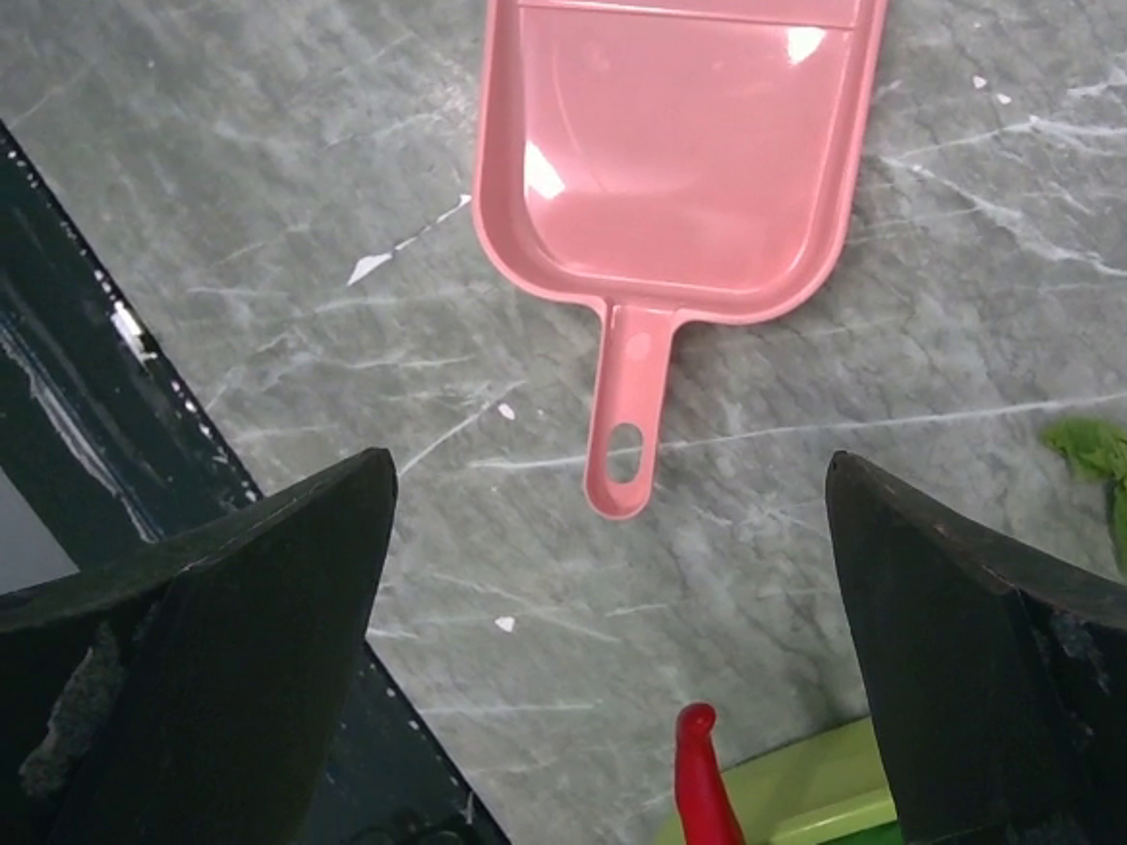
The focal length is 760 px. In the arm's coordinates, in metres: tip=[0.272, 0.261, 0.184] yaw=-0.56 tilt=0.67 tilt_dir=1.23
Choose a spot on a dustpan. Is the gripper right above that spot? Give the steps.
Dustpan: pixel (667, 147)
Spot straight below the gripper: (694, 330)
Error right in the picture ≈ -0.011 m
Error up in the picture ≈ 0.072 m
Picture right, in the arm's axes = (cos(yaw), sin(yaw)) = (cos(-0.56), sin(-0.56)) = (0.847, -0.531)
Picture up, in the arm's axes = (-sin(yaw), cos(yaw)) = (0.531, 0.847)
Move = error right × picture right + error up × picture up = -0.011 × (0.847, -0.531) + 0.072 × (0.531, 0.847) = (0.029, 0.067) m
Goal = tip + move = (0.272, 0.261) + (0.029, 0.067) = (0.301, 0.328) m
Distance to move = √(0.029² + 0.067²) = 0.073 m
Lined up (within 0.02 m)? 0.073 ≥ 0.02, so no
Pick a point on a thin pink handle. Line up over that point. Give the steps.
Thin pink handle: pixel (638, 333)
Spot straight below the gripper: (694, 330)
Error right in the picture ≈ -0.017 m
Error up in the picture ≈ 0.003 m
Picture right, in the arm's axes = (cos(yaw), sin(yaw)) = (cos(-0.56), sin(-0.56)) = (0.847, -0.531)
Picture up, in the arm's axes = (-sin(yaw), cos(yaw)) = (0.531, 0.847)
Move = error right × picture right + error up × picture up = -0.017 × (0.847, -0.531) + 0.003 × (0.531, 0.847) = (-0.013, 0.012) m
Goal = tip + move = (0.272, 0.261) + (-0.013, 0.012) = (0.259, 0.273) m
Distance to move = √((-0.013)² + 0.012²) = 0.018 m
Lined up before the move (within 0.02 m)? 0.018 < 0.02, so yes
